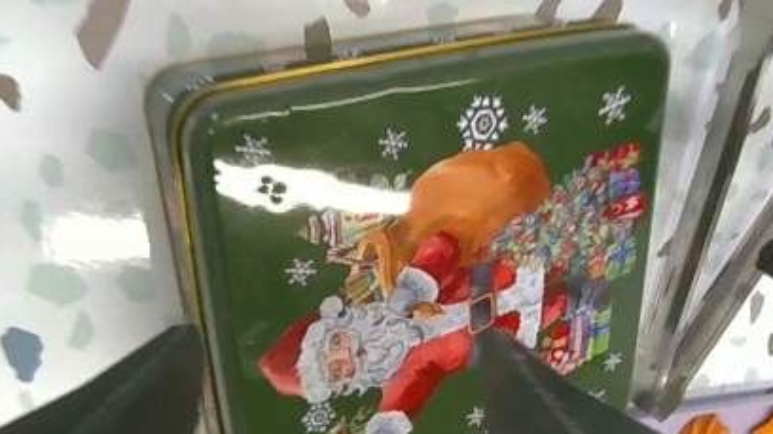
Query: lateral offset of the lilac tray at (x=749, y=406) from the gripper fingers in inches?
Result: right 9.3 inches
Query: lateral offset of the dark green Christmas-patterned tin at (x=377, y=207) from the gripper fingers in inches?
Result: right 0.3 inches
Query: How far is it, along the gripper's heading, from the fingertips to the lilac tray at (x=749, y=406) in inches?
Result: roughly 5.2 inches
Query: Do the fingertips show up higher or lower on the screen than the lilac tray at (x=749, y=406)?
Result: higher
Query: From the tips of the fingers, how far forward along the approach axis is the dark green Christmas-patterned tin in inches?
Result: roughly 2.7 inches
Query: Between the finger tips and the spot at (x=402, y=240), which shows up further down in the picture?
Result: the finger tips
